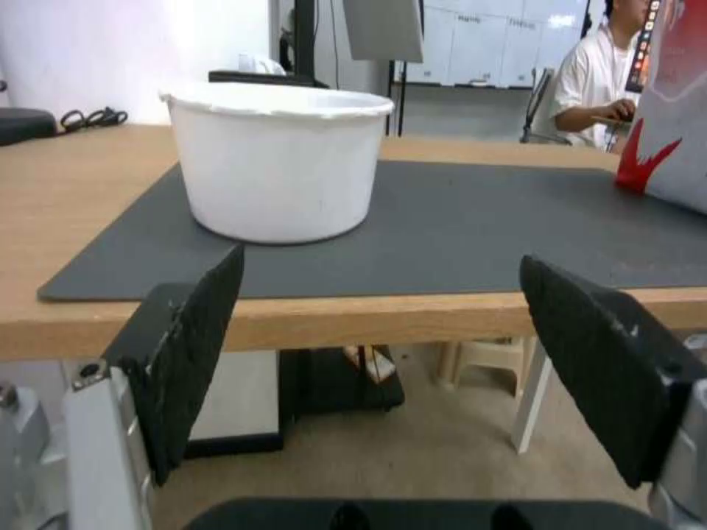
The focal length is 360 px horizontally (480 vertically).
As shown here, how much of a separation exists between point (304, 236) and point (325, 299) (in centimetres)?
7.6

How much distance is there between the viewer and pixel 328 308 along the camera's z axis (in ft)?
0.907

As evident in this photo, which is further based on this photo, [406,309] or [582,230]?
[582,230]

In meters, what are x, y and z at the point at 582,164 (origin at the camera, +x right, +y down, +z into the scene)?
(0.502, -0.169, 0.773)

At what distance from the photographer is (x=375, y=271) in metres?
0.317

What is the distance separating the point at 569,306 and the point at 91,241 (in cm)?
36.5

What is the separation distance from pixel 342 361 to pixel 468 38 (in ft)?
7.978

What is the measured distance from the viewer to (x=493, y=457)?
1.198m

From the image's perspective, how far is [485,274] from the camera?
330 millimetres

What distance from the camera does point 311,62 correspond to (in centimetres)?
96.3

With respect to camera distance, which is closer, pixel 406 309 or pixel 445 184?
pixel 406 309

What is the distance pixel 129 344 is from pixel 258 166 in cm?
23.3

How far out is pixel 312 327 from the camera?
0.276 m

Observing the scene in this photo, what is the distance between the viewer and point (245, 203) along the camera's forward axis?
31.7 centimetres

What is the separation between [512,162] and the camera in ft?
2.405

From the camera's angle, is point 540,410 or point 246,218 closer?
point 246,218

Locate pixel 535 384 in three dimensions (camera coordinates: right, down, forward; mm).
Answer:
(606, 290, 1181)

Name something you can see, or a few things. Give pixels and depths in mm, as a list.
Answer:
- bowl (276,157): 298 mm
